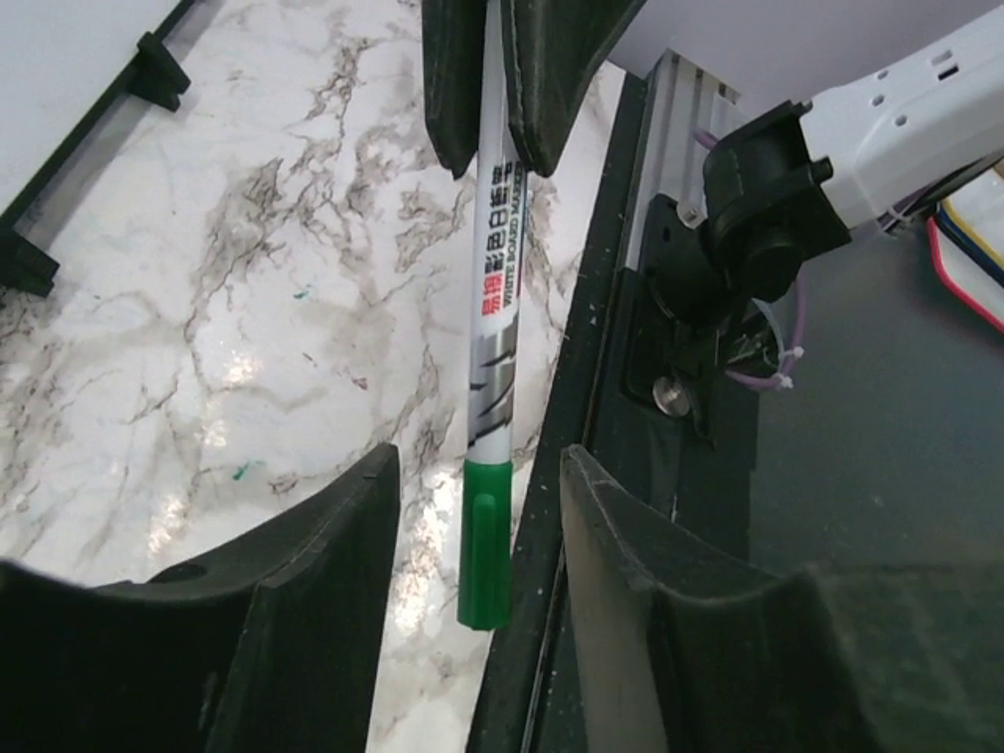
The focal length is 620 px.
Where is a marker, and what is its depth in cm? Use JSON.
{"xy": [499, 204], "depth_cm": 11.9}
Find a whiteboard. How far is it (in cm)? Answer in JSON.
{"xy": [65, 47], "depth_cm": 29.3}
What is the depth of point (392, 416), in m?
0.335
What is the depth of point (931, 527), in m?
0.484
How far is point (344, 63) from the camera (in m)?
0.429
